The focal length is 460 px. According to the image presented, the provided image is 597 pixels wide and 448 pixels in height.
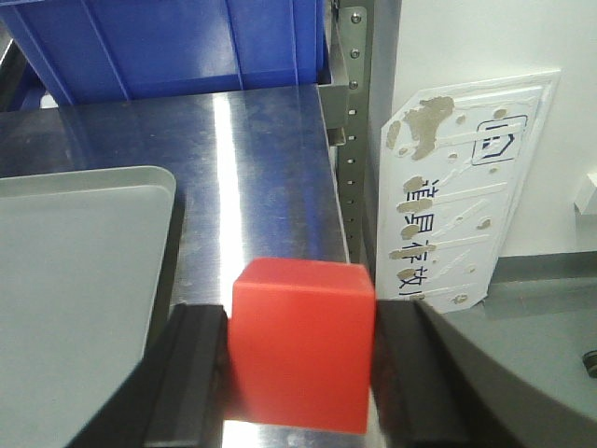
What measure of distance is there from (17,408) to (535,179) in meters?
0.96

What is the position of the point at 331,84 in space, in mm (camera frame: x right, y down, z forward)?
(37, -141, 524)

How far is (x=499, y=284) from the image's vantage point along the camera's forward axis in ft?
4.15

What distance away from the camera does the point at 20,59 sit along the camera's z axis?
63.7 centimetres

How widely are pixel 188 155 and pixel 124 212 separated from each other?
8.9 cm

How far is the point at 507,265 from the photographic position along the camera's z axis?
3.879 feet

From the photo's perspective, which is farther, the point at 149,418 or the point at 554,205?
the point at 554,205

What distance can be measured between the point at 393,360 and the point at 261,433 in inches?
8.44

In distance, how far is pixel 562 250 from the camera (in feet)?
3.73

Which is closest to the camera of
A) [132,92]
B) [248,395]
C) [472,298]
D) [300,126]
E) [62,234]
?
[248,395]

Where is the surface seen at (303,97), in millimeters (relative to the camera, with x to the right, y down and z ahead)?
(6, -121, 500)

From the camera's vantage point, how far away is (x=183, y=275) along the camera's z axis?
1.128 ft

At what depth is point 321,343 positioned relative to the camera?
98 millimetres

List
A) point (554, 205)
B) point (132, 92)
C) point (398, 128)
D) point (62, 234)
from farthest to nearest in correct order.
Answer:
point (554, 205) > point (398, 128) > point (132, 92) > point (62, 234)

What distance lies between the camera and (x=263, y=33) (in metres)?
0.48

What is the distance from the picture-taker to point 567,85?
0.80 metres

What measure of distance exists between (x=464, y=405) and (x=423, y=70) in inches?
28.79

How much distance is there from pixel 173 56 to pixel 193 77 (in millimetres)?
32

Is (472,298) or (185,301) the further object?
(472,298)

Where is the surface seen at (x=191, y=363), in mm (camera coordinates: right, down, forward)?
(-20, 28, 86)

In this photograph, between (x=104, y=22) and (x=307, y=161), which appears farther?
(x=104, y=22)

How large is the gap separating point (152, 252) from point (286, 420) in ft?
0.91

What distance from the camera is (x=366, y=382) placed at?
0.324ft
